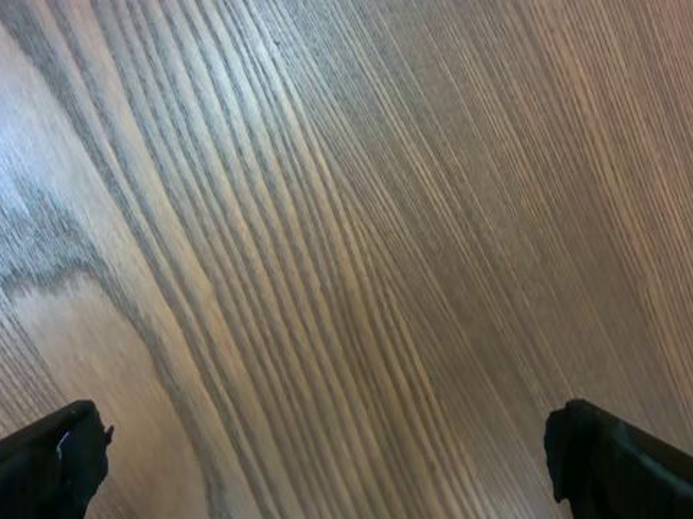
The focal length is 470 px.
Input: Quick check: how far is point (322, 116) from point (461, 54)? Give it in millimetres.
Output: around 73 millimetres
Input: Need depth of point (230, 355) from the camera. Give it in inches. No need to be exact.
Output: around 8 inches
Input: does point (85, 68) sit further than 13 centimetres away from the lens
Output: yes
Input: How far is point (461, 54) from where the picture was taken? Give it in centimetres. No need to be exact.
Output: around 22 centimetres
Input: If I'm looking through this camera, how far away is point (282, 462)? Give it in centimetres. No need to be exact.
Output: around 22 centimetres
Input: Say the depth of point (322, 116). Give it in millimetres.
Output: around 211 millimetres
